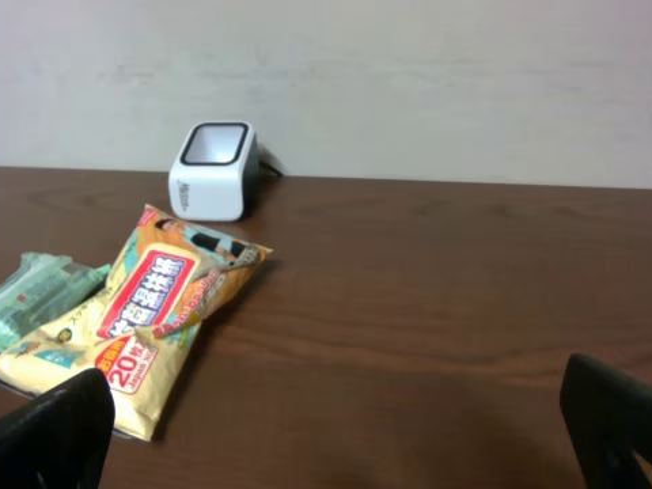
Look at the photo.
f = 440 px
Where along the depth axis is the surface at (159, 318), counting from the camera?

About 12.3 in from the camera.

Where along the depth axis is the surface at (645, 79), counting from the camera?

About 19.1 in from the camera.

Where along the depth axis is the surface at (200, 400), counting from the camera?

About 11.8 in from the camera.

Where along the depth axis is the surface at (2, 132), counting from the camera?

About 26.9 in from the camera.

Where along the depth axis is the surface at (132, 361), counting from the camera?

About 10.9 in from the camera.

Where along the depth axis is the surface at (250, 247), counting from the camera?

About 15.1 in from the camera.

